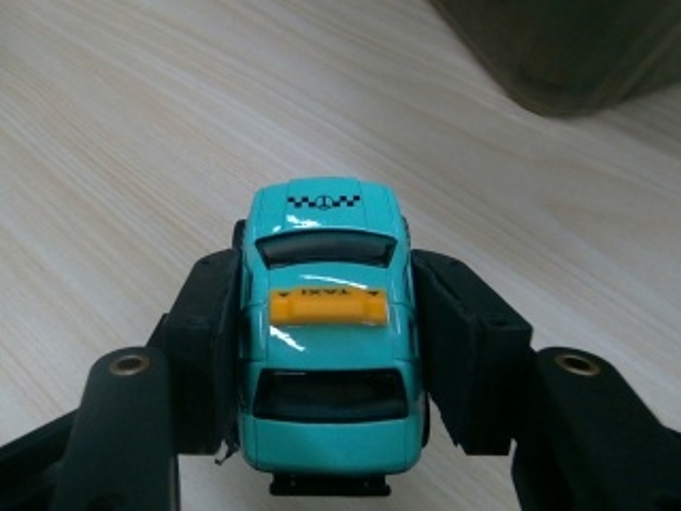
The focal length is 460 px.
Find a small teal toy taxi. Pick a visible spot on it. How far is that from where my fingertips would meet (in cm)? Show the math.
Where the fingertips would meet: at (323, 282), depth ≈ 11.2 cm
Small teal toy taxi: at (326, 328), depth ≈ 8.1 cm
Ahead = object depth − fingertip depth = 8.1 − 11.2 = -3.1 cm
Right of the fingertips ≈ -0.2 cm
Down from the fingertips ≈ 0.6 cm
Straight-line distance = √(ahead² + right² + down²) = √((-3.1)² + (-0.2)² + 0.6²) = 3.2 cm
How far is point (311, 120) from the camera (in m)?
0.193
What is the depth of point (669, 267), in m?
0.158
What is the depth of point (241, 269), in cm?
9.2
